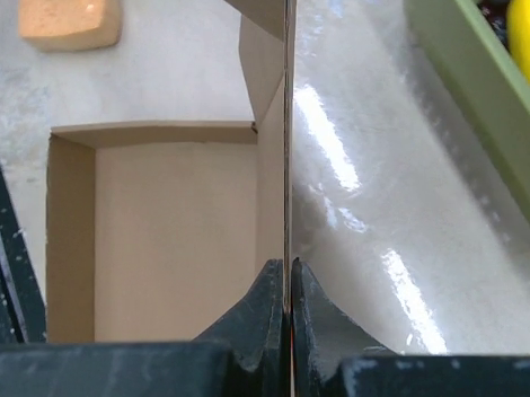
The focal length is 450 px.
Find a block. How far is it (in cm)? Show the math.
Location: (74, 18)
Opposite edges: (19, 21), (120, 11)
Size in pixels = √((120 - 19)² + (21 - 11)²) = 101 px
Real size ≈ 11.4 cm
Depth = focal length · real size / size in pixels = 450 · 11.4 / 101 = 50.8 cm
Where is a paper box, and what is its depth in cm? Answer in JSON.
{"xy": [167, 215], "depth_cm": 42.6}
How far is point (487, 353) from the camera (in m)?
0.033
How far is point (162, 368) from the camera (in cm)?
3.3
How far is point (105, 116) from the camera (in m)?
0.491
